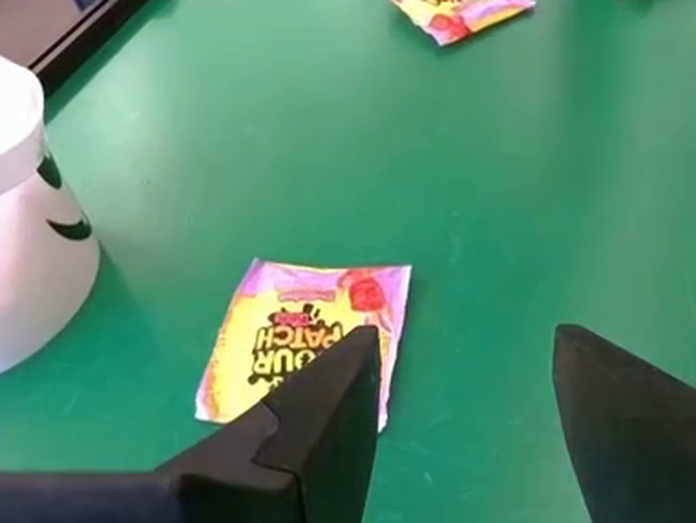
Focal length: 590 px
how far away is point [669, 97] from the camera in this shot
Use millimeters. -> 314 millimeters
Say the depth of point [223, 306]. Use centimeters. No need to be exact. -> 28 centimeters
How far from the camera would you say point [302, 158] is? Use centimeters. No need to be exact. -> 34 centimeters
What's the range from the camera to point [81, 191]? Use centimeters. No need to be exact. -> 36 centimeters
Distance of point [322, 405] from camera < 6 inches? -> Yes
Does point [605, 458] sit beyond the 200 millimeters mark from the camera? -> No
